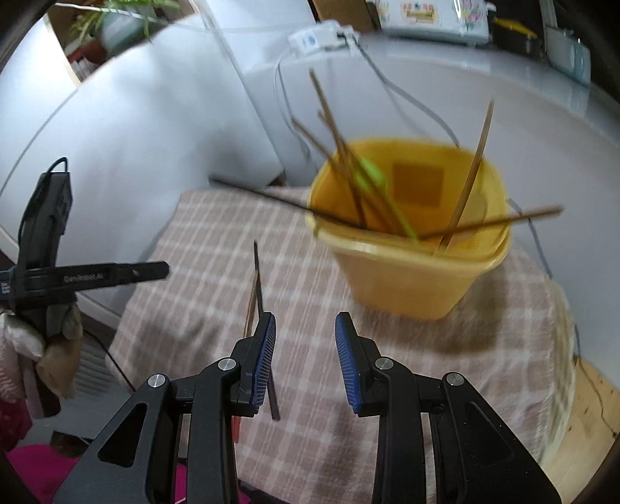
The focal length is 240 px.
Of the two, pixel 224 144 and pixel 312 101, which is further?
pixel 224 144

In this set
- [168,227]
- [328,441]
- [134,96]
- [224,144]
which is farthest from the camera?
[224,144]

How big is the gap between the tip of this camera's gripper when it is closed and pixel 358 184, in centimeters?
13.2

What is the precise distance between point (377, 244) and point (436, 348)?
0.153m

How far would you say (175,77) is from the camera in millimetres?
330

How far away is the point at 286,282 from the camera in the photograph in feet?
0.989

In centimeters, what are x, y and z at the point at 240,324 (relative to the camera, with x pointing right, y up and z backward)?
(-8.4, -8.6, -28.8)

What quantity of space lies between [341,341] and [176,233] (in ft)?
1.456

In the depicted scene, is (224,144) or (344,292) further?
(224,144)

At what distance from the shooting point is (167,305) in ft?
1.117

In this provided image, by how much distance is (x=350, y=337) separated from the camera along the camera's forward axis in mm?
95

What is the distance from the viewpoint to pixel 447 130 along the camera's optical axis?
250 mm

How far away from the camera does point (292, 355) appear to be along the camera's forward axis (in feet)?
0.813

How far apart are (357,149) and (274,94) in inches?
14.52

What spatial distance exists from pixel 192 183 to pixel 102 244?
261 millimetres

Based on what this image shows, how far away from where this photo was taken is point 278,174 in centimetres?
67.5

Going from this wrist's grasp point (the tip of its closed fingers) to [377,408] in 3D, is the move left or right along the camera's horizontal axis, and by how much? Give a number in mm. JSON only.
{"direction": "right", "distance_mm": 22}

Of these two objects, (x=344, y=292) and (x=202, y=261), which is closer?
(x=344, y=292)

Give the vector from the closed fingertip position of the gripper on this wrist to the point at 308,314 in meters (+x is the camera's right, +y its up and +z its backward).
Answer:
(0.002, -0.030, -0.140)

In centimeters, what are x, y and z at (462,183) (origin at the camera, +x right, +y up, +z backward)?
(13.9, 6.6, -17.1)

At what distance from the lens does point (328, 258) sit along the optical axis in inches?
11.90

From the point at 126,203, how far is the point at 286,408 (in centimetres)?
49.1

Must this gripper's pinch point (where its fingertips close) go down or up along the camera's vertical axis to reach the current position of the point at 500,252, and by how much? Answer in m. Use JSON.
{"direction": "up", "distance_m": 0.039}

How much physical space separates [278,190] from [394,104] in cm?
24.2

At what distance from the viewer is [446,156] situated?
16.4 centimetres

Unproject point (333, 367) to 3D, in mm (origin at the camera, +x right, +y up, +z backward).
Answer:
(29, -115, -228)

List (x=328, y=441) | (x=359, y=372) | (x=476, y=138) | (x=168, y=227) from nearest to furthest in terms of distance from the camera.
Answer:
(x=359, y=372) → (x=328, y=441) → (x=476, y=138) → (x=168, y=227)
